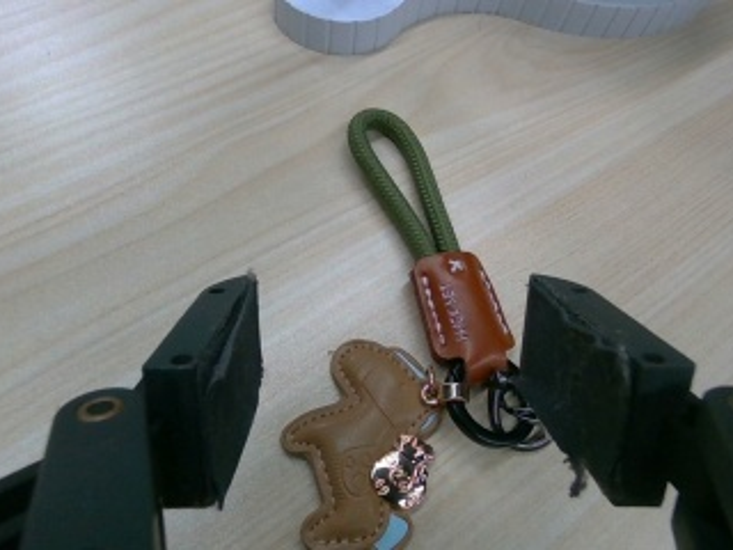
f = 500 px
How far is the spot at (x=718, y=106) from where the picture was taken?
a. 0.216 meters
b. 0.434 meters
a
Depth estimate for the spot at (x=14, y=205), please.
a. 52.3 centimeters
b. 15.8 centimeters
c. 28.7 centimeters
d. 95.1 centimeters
b
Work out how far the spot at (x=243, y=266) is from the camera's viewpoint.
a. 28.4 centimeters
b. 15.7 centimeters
b
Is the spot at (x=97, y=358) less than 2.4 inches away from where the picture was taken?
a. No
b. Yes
a
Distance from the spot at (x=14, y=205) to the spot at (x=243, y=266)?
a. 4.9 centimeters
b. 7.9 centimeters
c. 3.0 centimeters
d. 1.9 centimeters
b
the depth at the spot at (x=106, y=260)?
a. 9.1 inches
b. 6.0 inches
b
